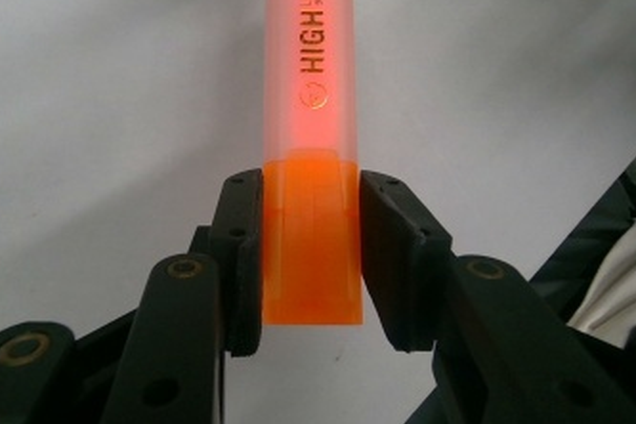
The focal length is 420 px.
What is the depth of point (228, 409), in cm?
13.7
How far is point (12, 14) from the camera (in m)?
0.128
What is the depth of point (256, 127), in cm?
15.0
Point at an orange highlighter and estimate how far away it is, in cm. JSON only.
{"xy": [312, 272], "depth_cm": 9.0}
